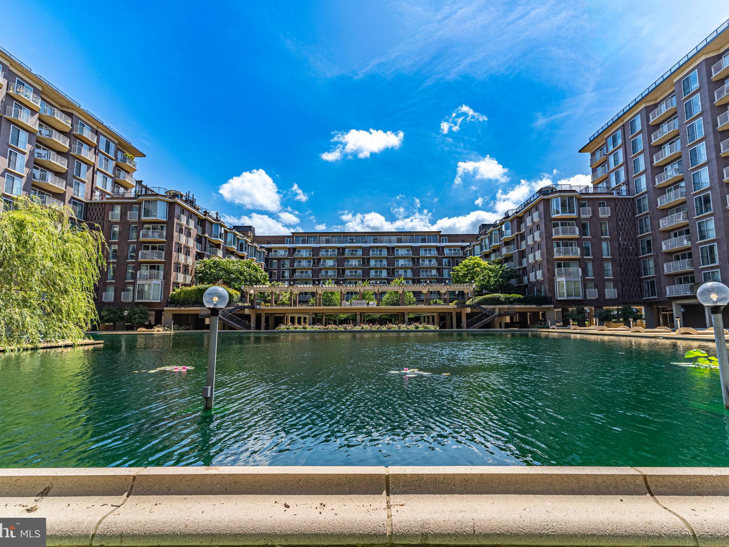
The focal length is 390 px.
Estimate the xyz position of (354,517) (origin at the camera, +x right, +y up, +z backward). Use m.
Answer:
(-0.08, -1.96, -3.14)

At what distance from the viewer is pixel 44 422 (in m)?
7.68

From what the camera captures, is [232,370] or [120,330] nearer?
[232,370]

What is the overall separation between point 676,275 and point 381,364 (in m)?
37.6

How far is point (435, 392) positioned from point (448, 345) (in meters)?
15.0

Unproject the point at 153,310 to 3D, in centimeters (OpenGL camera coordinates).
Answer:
(-2441, -427, -4538)

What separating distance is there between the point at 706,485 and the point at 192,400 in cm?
971

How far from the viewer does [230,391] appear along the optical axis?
10998 millimetres

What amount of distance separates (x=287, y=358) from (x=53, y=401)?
32.4 feet

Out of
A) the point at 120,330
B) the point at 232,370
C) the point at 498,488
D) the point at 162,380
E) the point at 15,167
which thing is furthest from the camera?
the point at 120,330

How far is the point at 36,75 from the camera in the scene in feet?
122

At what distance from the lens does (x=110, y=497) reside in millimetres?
3474

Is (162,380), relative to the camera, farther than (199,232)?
No

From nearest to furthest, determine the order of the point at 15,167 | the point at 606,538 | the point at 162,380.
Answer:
the point at 606,538 → the point at 162,380 → the point at 15,167

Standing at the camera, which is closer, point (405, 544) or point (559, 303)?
point (405, 544)

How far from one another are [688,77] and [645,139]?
706cm

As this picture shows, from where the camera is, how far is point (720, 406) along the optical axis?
856 centimetres

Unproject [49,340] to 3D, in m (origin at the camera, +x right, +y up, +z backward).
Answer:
(-11.97, -2.56, -14.93)

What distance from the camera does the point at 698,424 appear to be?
738cm

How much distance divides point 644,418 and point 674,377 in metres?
6.06

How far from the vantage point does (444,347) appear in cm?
2392

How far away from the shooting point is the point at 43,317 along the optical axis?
14513mm

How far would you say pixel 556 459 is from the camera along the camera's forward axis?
583cm
